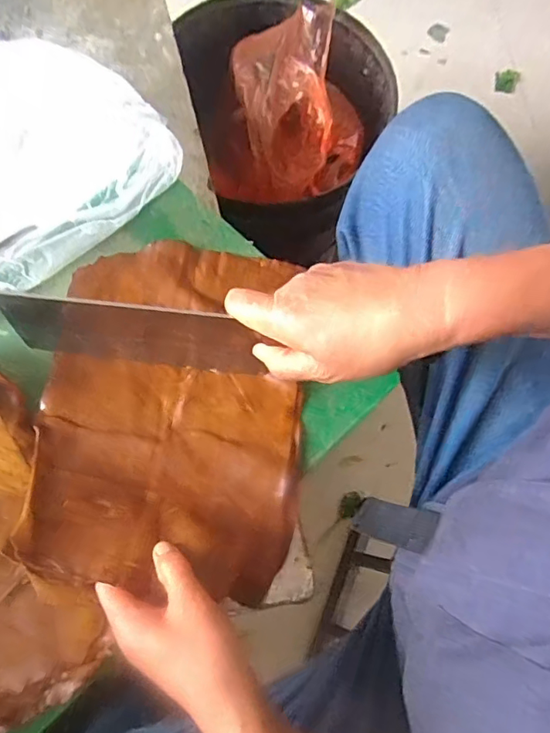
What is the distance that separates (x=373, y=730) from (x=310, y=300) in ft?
1.117

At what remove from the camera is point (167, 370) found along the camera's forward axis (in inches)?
17.09

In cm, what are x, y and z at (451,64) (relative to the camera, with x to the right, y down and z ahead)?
(33.2, -58.1, 125.8)

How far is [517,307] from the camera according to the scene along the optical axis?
31.9cm

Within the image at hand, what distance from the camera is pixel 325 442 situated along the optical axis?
0.431 meters

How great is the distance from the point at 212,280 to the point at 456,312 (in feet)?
0.718

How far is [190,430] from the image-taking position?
0.419m

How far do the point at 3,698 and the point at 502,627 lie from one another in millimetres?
331

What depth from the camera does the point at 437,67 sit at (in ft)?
4.094

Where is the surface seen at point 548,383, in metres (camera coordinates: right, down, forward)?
(0.217, 0.027, 0.469)

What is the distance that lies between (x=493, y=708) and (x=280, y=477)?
0.222m

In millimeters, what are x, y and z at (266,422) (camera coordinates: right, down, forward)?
(-13, 56, 428)

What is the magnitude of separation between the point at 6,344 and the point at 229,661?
32.6cm

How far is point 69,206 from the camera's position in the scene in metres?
0.499

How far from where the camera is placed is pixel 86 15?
60.5 cm

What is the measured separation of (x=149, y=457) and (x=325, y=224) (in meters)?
0.343

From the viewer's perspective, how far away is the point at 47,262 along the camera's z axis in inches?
18.26

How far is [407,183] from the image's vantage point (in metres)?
0.484
